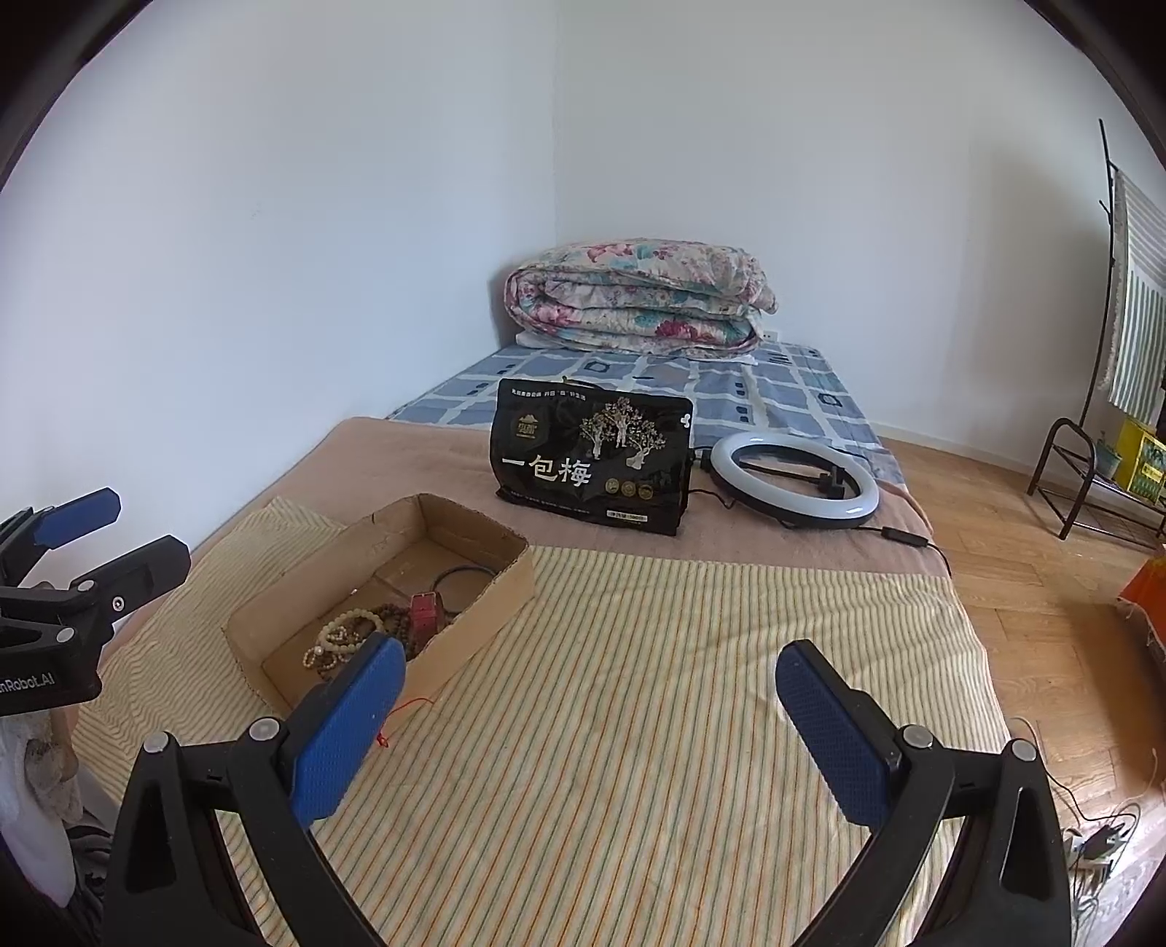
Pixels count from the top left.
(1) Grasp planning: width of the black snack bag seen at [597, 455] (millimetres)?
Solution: 151
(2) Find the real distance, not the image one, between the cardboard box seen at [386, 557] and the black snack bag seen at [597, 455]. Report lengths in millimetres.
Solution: 259
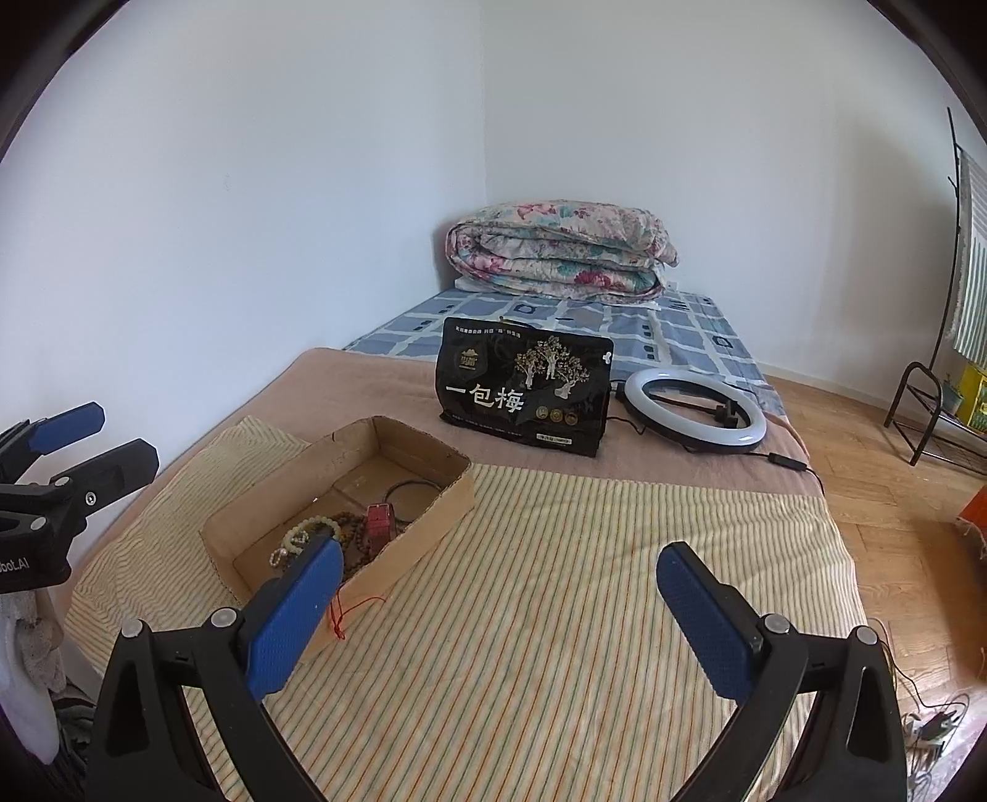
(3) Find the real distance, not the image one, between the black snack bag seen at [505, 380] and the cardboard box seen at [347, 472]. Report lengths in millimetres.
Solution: 236
